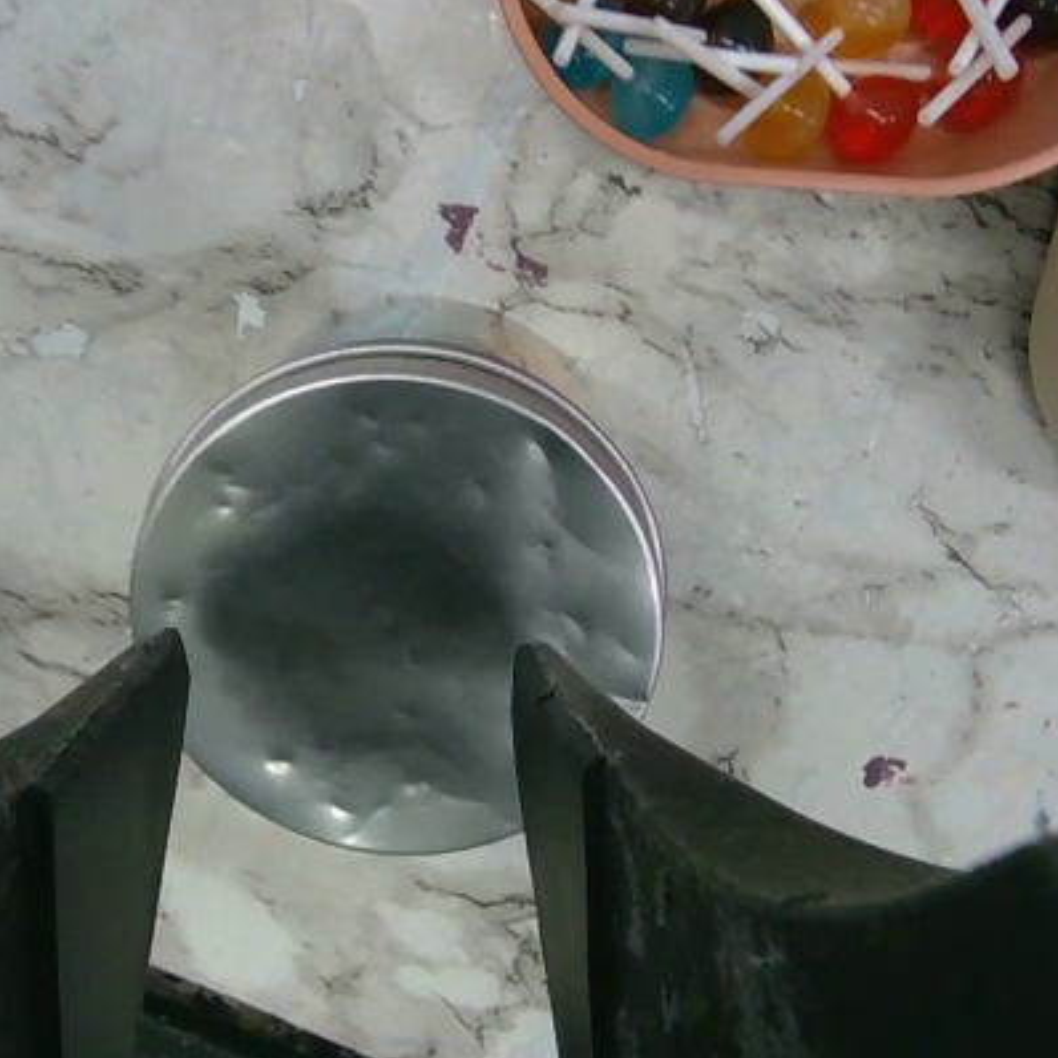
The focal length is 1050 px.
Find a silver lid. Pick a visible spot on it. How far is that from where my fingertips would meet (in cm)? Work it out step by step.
Where the fingertips would meet: at (344, 670), depth ≈ 14.9 cm
Silver lid: at (400, 586), depth ≈ 15.5 cm
Ahead = object depth - fingertip depth = 15.5 - 14.9 = 0.6 cm
Right of the fingertips ≈ 0.8 cm
Down from the fingertips ≈ -1.2 cm
Distance = √(ahead² + right² + down²) = √(0.6² + 0.8² + (-1.2)²) = 1.6 cm
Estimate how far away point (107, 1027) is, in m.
0.107
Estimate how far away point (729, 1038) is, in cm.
5.7
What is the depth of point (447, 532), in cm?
15.2
